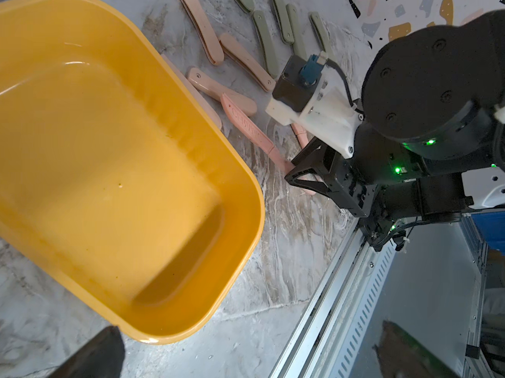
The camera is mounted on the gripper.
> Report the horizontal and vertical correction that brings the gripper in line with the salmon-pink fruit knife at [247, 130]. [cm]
left: 0.4, up: 0.7
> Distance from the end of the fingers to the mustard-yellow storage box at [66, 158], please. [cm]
21.4
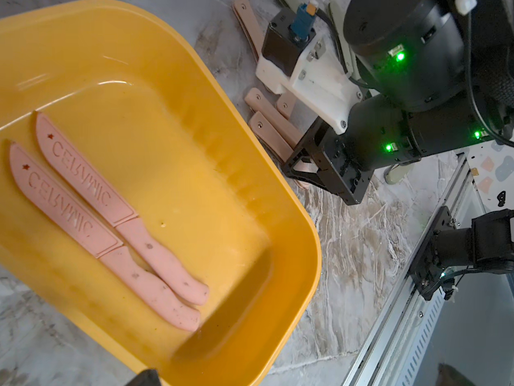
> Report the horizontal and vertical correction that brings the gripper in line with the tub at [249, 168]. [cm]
left: 4.3, up: 1.7
